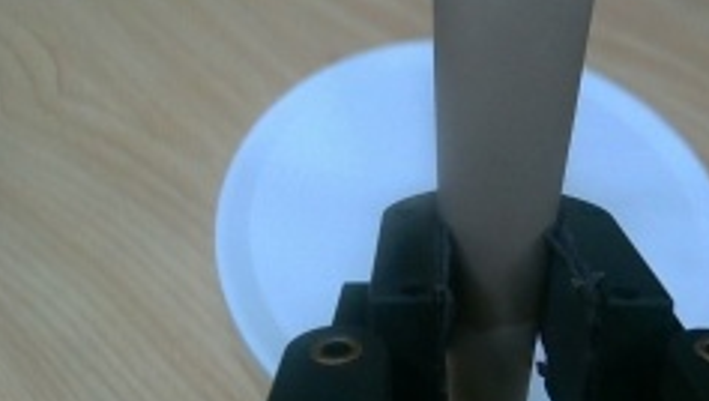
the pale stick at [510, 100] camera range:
75 millimeters
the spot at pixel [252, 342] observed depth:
224 millimeters
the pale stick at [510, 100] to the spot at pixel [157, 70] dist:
279 millimeters
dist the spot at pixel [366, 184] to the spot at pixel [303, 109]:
50 millimeters
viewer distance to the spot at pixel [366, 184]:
262 millimeters
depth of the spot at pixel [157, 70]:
325 millimeters
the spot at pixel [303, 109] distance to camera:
288 millimeters
